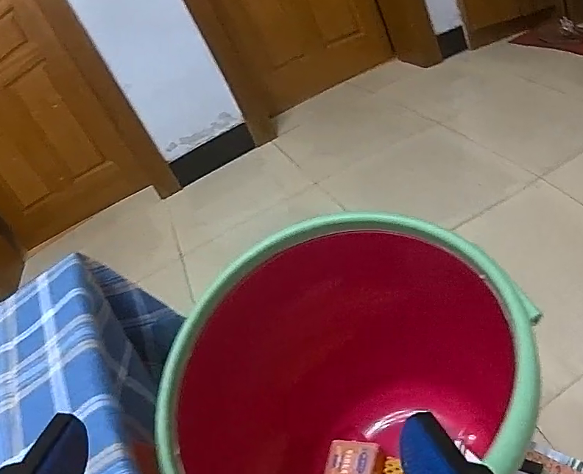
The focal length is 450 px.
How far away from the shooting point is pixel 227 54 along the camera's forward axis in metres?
1.646

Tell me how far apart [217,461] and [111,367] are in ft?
0.351

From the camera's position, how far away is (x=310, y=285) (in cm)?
35.8

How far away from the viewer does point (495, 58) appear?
5.961ft

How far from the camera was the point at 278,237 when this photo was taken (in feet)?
1.114

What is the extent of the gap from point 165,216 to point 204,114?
0.432 m

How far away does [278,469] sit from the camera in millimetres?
379

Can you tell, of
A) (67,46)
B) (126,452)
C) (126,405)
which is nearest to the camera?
(126,452)

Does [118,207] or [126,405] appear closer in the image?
[126,405]

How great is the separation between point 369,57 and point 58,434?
2.278 metres

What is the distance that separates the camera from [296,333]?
378 millimetres

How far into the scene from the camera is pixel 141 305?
51.5 centimetres

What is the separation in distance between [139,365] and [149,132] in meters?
1.394

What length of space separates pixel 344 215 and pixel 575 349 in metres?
0.672

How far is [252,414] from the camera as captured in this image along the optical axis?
14.32 inches

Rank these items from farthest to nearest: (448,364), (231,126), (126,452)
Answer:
1. (231,126)
2. (448,364)
3. (126,452)

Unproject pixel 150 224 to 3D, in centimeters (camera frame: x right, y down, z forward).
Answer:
(-54.2, -5.4, 169.5)

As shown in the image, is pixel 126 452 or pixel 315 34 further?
pixel 315 34

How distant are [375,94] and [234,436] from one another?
1774mm

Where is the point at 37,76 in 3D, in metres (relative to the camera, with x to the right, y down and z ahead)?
(-1.033, -0.713, 1.607)

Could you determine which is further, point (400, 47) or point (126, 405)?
point (400, 47)

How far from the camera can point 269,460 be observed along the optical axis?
0.372m

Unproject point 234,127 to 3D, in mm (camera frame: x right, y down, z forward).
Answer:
(-224, -448, 1797)
